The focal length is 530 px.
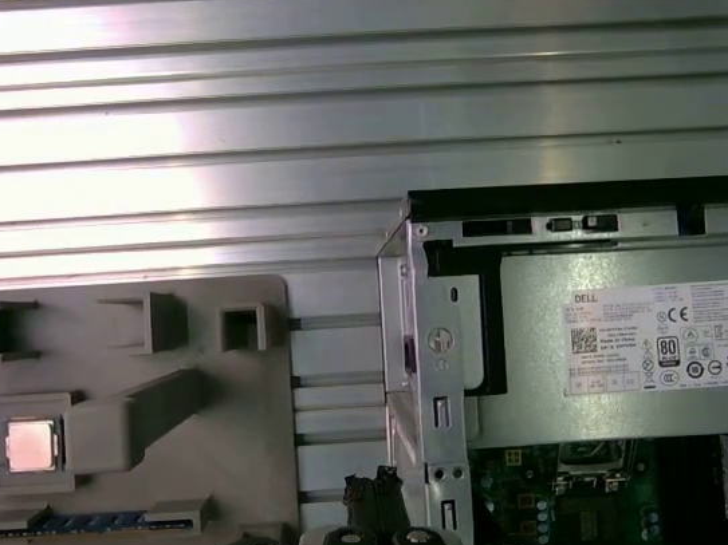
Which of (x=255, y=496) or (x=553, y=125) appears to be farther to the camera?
(x=553, y=125)

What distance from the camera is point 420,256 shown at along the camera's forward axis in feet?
0.66

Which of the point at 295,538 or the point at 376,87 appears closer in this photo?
the point at 295,538

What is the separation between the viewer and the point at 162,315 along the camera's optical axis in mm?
337

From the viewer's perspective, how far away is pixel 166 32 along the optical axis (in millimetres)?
377

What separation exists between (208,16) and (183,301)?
0.672ft

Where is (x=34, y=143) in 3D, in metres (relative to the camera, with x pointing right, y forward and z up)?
(-0.234, 0.368, 0.092)

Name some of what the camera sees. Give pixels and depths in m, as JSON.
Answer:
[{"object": "memory stick", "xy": [89, 522], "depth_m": 0.333}]

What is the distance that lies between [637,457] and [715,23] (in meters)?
0.31

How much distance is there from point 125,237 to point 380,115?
0.20 m

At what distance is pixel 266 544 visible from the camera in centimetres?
10.3

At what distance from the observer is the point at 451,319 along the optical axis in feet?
0.65

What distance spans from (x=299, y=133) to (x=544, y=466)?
282 mm

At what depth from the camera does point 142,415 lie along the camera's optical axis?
0.796 ft

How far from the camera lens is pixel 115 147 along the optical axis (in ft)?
1.21

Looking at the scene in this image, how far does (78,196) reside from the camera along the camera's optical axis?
1.202ft

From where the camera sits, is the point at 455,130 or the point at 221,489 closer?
the point at 221,489

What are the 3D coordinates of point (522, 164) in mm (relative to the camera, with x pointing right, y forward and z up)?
(112, 382, 77)
